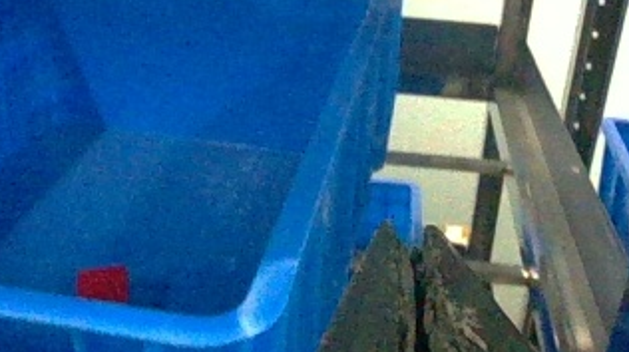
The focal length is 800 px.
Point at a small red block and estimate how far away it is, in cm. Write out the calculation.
Location: (104, 281)
Opposite edges: (76, 284), (128, 284)
Size in pixels = 128 - 76 = 52 px
True size ≈ 3.2 cm
Depth = focal length * true size / size in pixels = 800 * 3.2 / 52 = 49.2 cm
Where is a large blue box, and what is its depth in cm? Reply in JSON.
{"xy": [281, 227], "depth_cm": 33.1}
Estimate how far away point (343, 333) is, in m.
0.08
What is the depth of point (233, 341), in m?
0.27
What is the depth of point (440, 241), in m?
0.09
